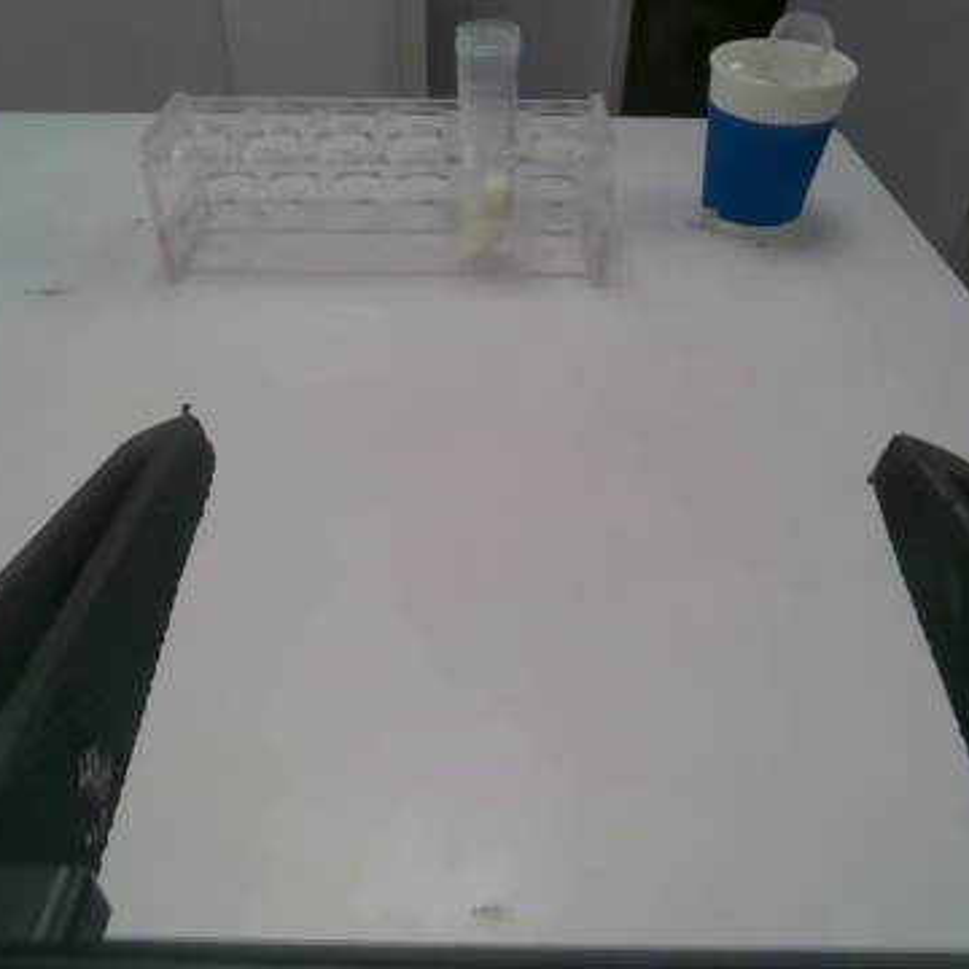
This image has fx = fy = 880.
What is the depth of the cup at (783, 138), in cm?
47.4
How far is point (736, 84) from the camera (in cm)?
46.0
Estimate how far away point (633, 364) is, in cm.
41.9
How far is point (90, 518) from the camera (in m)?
0.096
